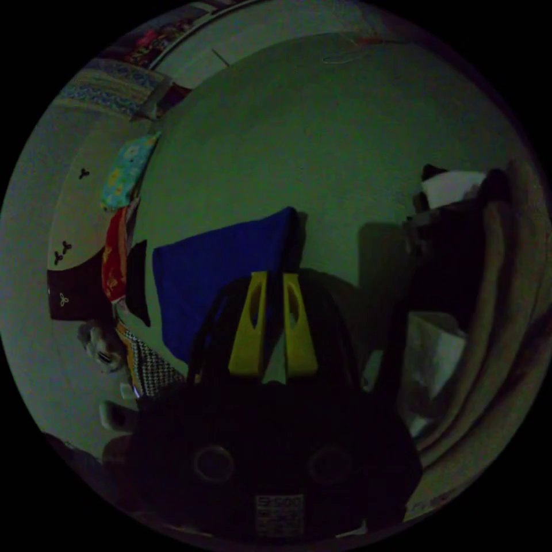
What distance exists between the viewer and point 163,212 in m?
0.45

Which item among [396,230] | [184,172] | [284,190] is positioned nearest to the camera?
[396,230]

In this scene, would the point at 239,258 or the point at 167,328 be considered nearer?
the point at 239,258

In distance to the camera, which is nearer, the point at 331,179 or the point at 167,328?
the point at 331,179

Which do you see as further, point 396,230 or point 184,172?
point 184,172

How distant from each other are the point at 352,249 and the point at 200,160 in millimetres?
457

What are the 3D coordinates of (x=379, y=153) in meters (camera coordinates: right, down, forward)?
(0.150, -0.178, 0.156)

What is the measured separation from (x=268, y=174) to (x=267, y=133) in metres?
0.11

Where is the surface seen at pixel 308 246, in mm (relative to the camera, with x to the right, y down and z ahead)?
(48, -46, 217)

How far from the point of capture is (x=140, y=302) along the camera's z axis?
21.13 inches

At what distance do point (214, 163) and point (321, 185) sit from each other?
0.941 ft

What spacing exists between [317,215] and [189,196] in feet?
1.15

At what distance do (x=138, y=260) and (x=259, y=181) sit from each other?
60.7 centimetres

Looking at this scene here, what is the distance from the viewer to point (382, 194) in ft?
0.54

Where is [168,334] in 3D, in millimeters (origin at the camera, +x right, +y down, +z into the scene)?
(-327, 172, 419)

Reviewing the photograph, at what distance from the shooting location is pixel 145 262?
1.701 feet

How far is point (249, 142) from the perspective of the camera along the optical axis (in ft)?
0.88

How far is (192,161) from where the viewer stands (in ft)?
1.23

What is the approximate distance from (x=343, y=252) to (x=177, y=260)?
0.38m

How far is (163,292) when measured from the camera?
41.9 cm

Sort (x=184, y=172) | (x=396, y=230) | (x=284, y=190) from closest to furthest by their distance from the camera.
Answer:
(x=396, y=230), (x=284, y=190), (x=184, y=172)

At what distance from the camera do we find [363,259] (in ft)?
0.60

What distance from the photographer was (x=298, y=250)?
0.735 feet
